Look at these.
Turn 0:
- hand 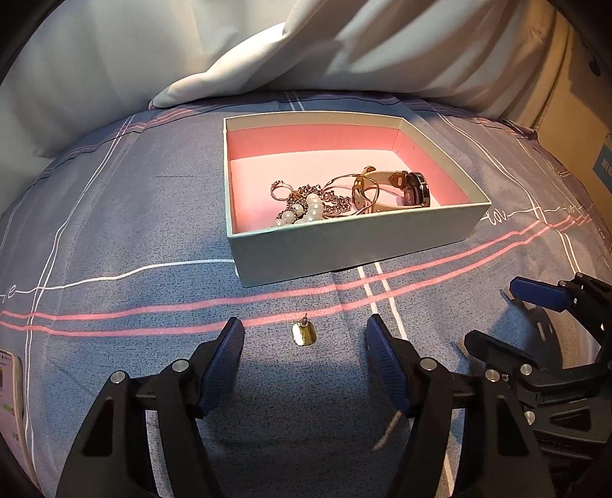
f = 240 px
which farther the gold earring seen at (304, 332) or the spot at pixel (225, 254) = the spot at pixel (225, 254)
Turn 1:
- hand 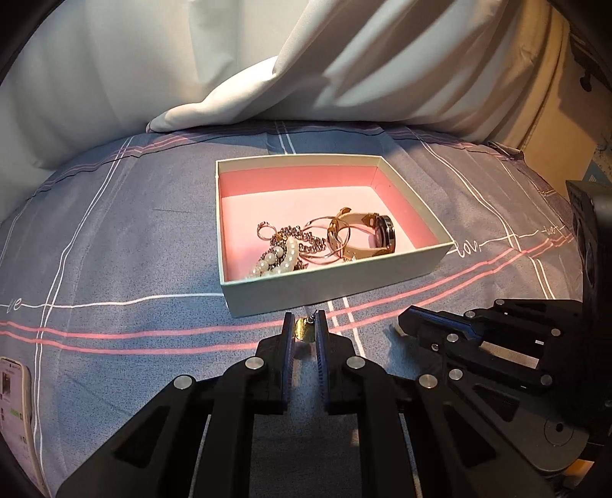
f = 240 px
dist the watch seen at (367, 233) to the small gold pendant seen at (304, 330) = 14.4 cm
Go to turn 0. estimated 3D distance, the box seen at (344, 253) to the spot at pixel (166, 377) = 11.3 cm
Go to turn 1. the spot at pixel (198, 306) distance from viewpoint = 16.6 cm
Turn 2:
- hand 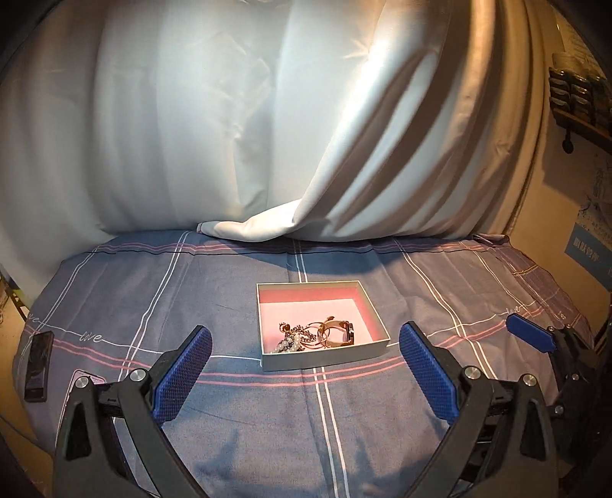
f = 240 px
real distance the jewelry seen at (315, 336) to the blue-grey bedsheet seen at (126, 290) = 40.7 cm
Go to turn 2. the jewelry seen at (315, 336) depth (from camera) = 38.1 cm
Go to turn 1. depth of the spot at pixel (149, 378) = 12.3 cm
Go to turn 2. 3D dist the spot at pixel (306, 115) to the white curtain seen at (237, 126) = 15.5 cm
